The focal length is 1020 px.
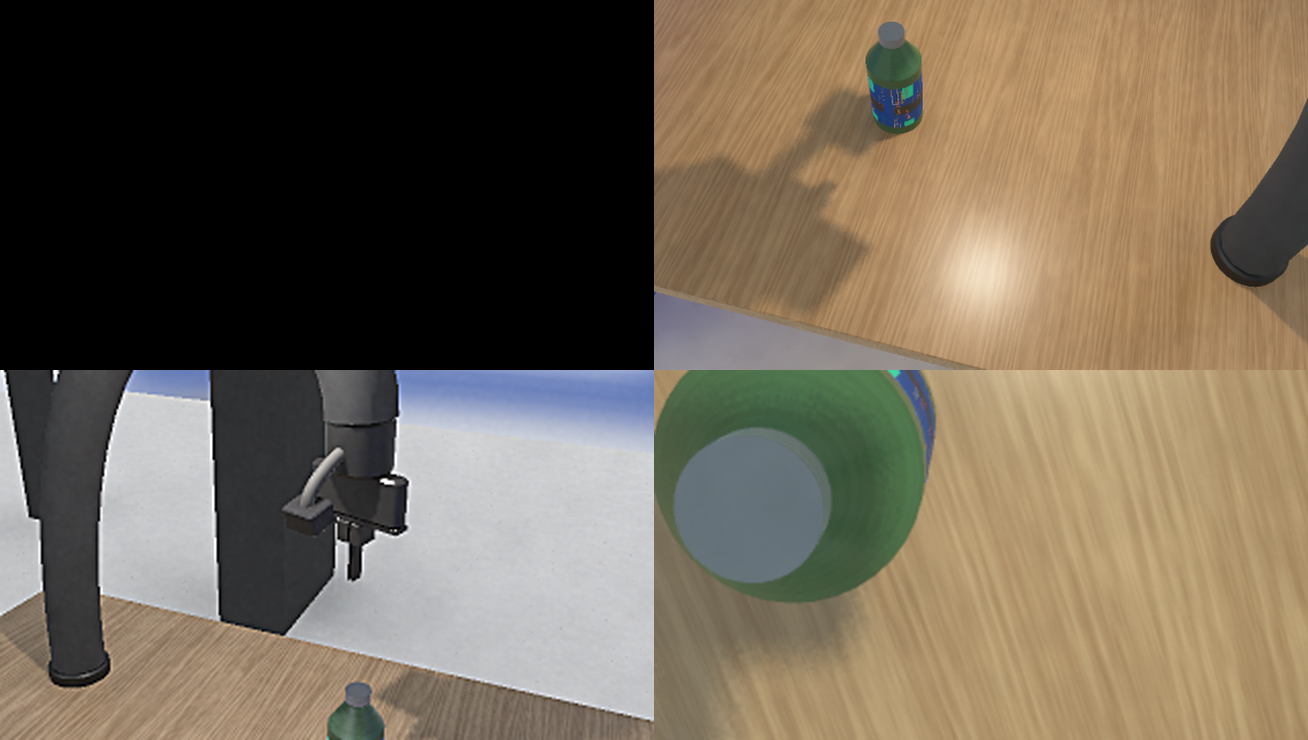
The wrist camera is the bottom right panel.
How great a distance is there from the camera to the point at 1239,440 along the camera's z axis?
1.175 feet

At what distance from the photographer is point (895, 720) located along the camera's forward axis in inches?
15.01

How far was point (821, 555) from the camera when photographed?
0.232 metres

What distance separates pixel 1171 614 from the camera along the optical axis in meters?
0.373
